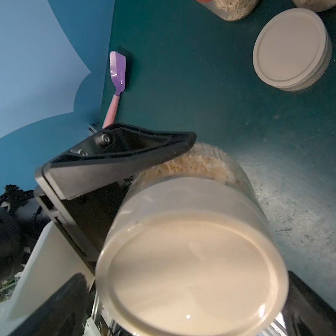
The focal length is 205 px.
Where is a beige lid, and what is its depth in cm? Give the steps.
Location: (192, 279)
Opposite edges: (100, 299), (267, 220)
Size in the image = √((267 - 100)² + (299 - 220)²) = 185 px
Actual size ≈ 7.7 cm
Distance from the camera = focal length · actual size / size in the image = 205 · 7.7 / 185 = 8.5 cm
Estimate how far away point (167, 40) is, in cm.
44.4
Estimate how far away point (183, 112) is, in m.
0.449
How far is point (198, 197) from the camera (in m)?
0.082
